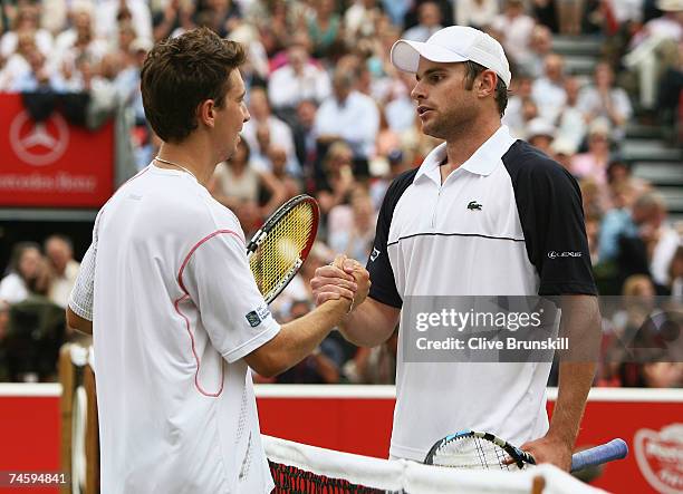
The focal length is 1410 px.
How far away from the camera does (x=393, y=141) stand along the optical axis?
13336 millimetres

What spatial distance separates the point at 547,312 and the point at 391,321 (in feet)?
2.21

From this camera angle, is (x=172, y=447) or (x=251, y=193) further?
(x=251, y=193)

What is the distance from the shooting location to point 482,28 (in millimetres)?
15148

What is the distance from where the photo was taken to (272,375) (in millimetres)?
3568

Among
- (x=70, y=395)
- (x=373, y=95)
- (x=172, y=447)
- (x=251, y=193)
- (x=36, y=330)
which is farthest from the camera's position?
(x=373, y=95)

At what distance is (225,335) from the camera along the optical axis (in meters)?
3.49

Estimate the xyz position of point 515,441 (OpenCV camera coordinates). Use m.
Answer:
(0.52, 0.58, 4.20)

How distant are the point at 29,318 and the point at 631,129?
799 centimetres

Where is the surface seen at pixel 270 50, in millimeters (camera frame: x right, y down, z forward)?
(-744, -2063, 14820)

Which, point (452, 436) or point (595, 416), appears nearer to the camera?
point (452, 436)

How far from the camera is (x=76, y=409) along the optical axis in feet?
22.9

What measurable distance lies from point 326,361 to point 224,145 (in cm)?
514

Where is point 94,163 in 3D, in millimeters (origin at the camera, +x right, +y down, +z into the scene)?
(-2219, -751, 12664)

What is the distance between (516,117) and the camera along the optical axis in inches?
530

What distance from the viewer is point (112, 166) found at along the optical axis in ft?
41.4

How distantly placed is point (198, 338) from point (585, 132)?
1071cm

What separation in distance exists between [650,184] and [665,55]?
2.04 meters

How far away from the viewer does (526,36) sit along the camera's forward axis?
15.4m

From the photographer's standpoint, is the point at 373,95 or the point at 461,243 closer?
the point at 461,243

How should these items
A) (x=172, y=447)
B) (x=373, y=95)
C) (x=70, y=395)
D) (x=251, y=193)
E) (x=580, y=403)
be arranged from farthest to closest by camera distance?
(x=373, y=95) → (x=251, y=193) → (x=70, y=395) → (x=580, y=403) → (x=172, y=447)

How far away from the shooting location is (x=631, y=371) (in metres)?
8.17

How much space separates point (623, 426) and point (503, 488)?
4349 mm
